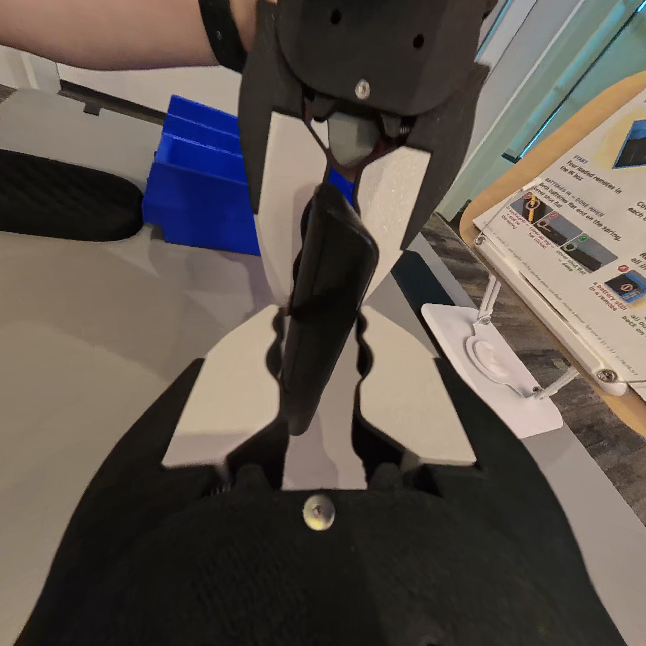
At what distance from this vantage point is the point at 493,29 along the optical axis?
2.350m

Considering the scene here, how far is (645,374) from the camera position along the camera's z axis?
0.227 metres

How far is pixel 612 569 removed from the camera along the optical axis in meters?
0.277

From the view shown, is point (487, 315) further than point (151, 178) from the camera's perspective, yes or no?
Yes

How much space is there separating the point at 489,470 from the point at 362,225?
8.1cm

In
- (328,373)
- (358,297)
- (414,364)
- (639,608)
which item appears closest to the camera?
(414,364)

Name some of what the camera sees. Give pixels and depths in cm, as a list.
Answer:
- grey table (105, 349): 23.1 cm
- blue bin (199, 195): 28.9 cm
- white stand (489, 367): 40.1 cm
- instruction board (559, 244): 29.4 cm
- remote (332, 272): 10.6 cm

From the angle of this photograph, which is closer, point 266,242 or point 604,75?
point 266,242

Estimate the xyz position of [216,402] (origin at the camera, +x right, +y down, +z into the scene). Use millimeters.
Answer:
(-30, 23, 77)

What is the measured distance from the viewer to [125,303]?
0.265 m

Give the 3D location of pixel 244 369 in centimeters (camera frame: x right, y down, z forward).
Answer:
(-2.6, 1.5, 8.9)

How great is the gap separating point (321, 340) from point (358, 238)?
0.172 feet

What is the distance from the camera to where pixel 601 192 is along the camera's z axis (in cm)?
28.0

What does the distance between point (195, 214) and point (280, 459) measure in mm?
273

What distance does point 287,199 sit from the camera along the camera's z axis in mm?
122

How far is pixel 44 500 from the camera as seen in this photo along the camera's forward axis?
0.164 metres

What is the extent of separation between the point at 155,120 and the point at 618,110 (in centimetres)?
284.0

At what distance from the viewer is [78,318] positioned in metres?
0.239
